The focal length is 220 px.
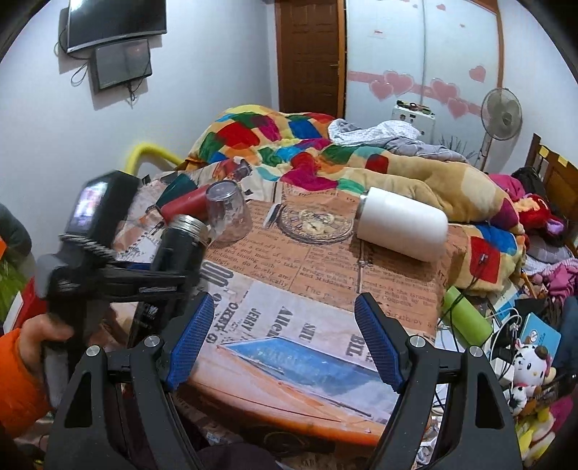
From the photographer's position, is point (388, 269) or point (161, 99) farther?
point (161, 99)

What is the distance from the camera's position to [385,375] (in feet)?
0.242

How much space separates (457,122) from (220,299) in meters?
2.276

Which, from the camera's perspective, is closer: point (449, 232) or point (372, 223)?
point (372, 223)

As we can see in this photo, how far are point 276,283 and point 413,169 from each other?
0.592m

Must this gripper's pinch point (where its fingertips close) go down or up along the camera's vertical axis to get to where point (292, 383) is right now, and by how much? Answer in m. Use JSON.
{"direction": "down", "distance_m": 0.121}

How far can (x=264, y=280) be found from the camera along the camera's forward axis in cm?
31.1

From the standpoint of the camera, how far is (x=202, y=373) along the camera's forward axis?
21.8 cm

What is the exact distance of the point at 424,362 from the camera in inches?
2.46

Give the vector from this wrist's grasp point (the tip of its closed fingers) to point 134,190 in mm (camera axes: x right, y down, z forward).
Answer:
(-113, -73, 10)

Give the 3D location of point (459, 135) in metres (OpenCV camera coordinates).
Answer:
(1.628, -0.950, 1.391)

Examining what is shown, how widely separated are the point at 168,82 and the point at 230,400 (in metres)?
1.768

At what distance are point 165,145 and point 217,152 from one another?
93.9 centimetres

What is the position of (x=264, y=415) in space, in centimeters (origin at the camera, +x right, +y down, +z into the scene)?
(-1.8, 18.9, 18.4)

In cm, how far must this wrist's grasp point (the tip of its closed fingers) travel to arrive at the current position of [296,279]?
18.1

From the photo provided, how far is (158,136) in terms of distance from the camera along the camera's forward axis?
50.00 inches

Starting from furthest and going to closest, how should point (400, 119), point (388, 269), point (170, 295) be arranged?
point (400, 119)
point (388, 269)
point (170, 295)

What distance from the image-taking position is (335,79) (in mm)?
2099

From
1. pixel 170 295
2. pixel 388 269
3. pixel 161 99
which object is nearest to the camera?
pixel 170 295

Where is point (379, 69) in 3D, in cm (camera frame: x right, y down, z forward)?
(86.5, -150.3, 141.5)

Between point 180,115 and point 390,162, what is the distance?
1510 mm

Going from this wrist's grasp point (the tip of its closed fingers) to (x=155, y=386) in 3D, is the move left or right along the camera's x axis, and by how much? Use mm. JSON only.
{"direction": "left", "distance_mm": 45}

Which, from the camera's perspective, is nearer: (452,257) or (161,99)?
(452,257)

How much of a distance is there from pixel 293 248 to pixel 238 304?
124 mm

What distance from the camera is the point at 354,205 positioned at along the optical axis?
544 mm

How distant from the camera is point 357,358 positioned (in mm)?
221

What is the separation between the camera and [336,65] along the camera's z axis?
1.964 meters
